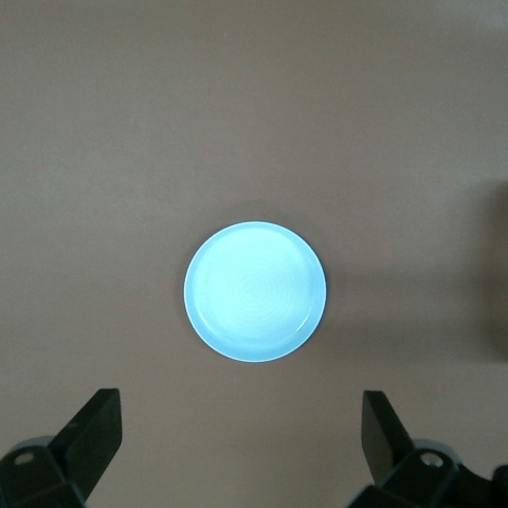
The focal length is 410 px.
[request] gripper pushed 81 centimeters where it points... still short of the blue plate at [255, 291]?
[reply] No
